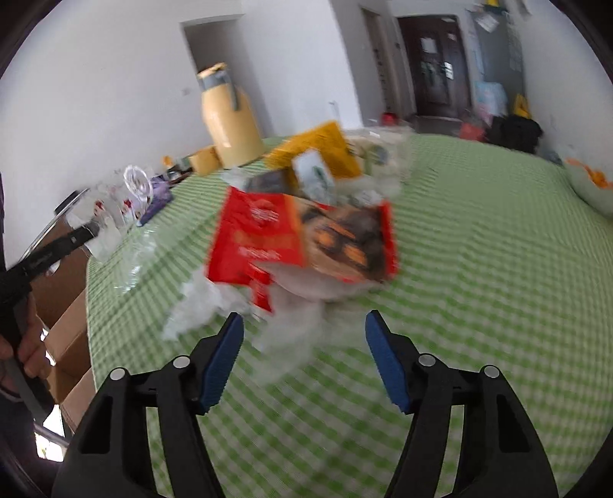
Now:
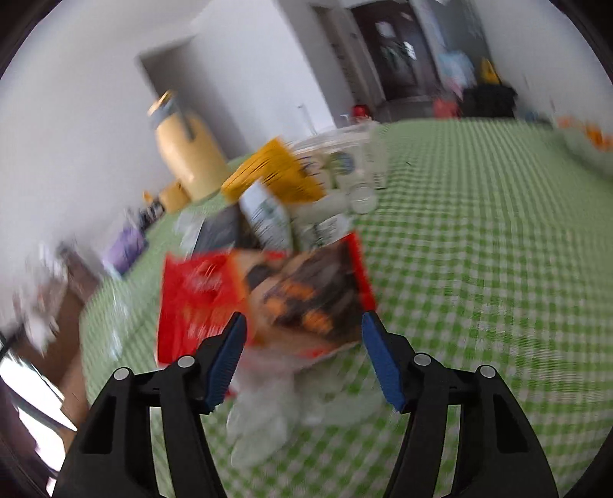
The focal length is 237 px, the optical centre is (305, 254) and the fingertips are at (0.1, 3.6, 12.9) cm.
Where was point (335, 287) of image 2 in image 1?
[371, 235]
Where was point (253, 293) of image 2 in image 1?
[306, 223]
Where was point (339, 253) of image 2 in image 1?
[374, 212]
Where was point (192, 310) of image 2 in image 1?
[245, 234]
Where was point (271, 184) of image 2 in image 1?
[322, 154]
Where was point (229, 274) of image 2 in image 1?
[285, 209]
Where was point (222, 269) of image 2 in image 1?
[278, 205]
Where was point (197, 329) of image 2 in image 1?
[247, 250]
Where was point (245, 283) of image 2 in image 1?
[299, 216]
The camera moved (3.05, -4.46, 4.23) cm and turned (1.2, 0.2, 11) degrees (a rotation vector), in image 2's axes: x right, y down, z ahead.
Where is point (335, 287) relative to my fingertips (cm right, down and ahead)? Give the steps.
Match in image 1: (371, 235)
Lens distortion: small
Corrected for the turn = (371, 235) rotated by (-1.2, -0.2, -11) degrees = (366, 228)
Disparity in y = 228 - 287 = -59 px
Pixels from centre = 228 - 254 = -26 px
Depth = (focal length × move down - pixels from centre × move ahead) / disparity = (237 × (-4.46) - (-26) × 4.23) / (-59) = (-1057.02 - (-109.98)) / (-59) = -947.04 / (-59) = 16.1 cm
Right of the camera = (x - centre x) × depth / focal length = (335 - 305) × 16.1 / 237 = 2.0 cm
Down from the camera = (y - centre y) × depth / focal length = (287 - 254) × 16.1 / 237 = 2.2 cm
Offset = (right, down, depth) - fingertips = (2.0, 2.2, 16.1) - (0.1, 3.6, 12.9) = (1.9, -1.4, 3.2) cm
Is that point where the fingertips would close? no
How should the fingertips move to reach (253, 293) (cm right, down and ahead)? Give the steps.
Match in image 1: (306, 223)
Lens distortion: small
Corrected for the turn = (306, 223) rotated by (-1.2, -0.2, -11) degrees = (300, 228)
Disparity in y = 228 - 293 = -65 px
Pixels from centre = 228 - 254 = -26 px
Depth = (focal length × move down - pixels from centre × move ahead) / disparity = (237 × (-4.46) - (-26) × 4.23) / (-65) = (-1057.02 - (-109.98)) / (-65) = -947.04 / (-65) = 14.6 cm
Right of the camera = (x - centre x) × depth / focal length = (253 - 305) × 14.6 / 237 = -3.2 cm
Down from the camera = (y - centre y) × depth / focal length = (293 - 254) × 14.6 / 237 = 2.4 cm
Offset = (right, down, depth) - fingertips = (-3.2, 2.4, 14.6) - (0.1, 3.6, 12.9) = (-3.3, -1.2, 1.7) cm
Is that point where the fingertips would close? no
